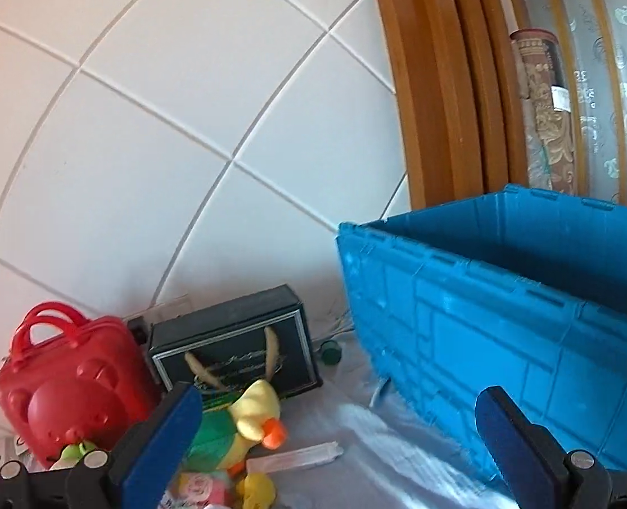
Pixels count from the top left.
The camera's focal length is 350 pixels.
### What's the distance to the point at (45,269) from the camera position in m? Roughly is fine.
approximately 0.56 m

### What's the distance to the point at (176,21) from the camera position in m? Roughly is fine.
approximately 0.58 m

### What's the distance to the point at (500,329) from the camera position in m? Roughly is fine.
approximately 0.24 m

### What's the distance to the point at (323,463) from the camera position in m? Roughly is fine.
approximately 0.43 m

### What's the distance to the point at (481,178) from the camera position in m? Roughly is fine.
approximately 0.86 m

### What's the distance to the point at (282,494) from the camera position in m? Roughly is fine.
approximately 0.39 m

### Compute the depth of the point at (146,86) in camera coordinates. [m] Roughly is fine.
approximately 0.59 m

### Estimate, in the real 3D scene, the distance from the point at (481,178) to the point at (500,329). [m] Roughly is fine.
approximately 0.74 m

